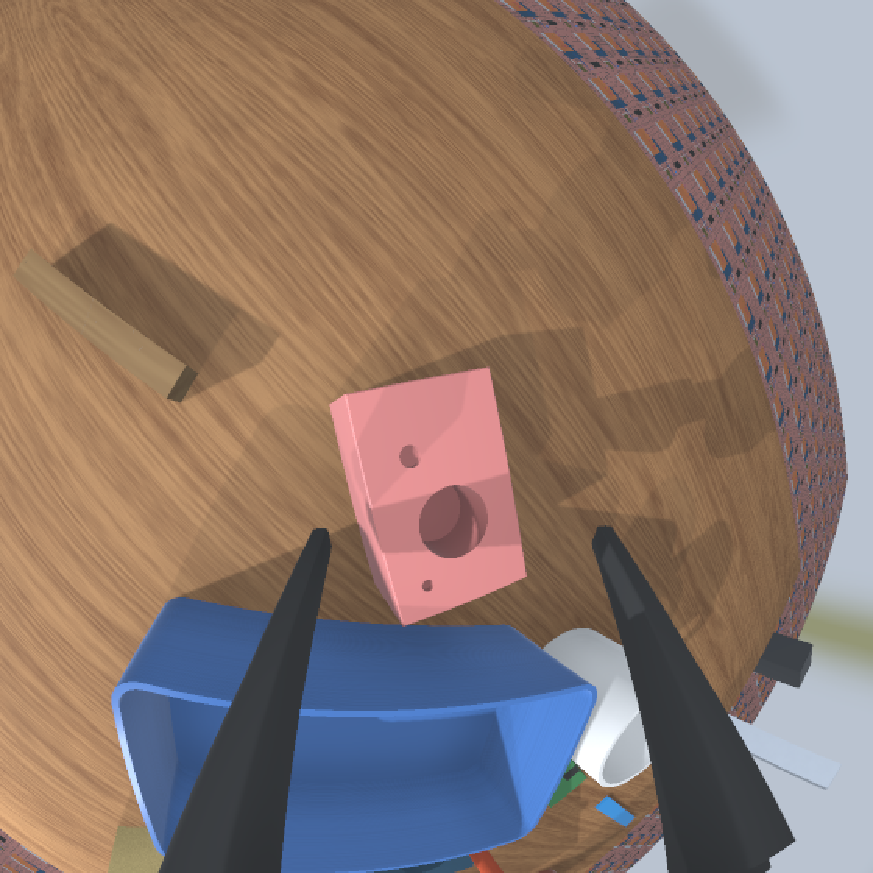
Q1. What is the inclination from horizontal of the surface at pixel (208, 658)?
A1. 90 degrees

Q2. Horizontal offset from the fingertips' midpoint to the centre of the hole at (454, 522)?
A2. 0.4 cm

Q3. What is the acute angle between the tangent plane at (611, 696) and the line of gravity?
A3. 0 degrees

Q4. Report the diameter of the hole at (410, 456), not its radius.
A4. 0.8 cm

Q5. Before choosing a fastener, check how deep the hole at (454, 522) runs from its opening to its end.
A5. 2.5 cm

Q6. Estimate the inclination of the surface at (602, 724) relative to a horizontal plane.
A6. 90 degrees

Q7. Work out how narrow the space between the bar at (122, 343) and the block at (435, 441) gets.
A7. 6.1 cm

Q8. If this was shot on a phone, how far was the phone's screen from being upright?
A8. 68 degrees

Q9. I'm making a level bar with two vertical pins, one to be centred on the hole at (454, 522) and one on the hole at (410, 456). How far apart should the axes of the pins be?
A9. 2.9 cm

